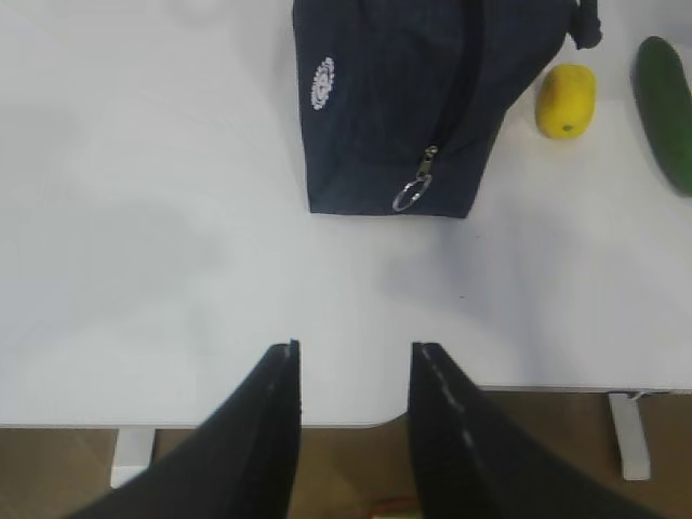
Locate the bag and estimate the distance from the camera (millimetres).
(400, 97), 316 mm
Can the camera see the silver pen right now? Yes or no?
no
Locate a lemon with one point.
(568, 100)
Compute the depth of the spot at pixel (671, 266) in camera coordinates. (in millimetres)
440 mm
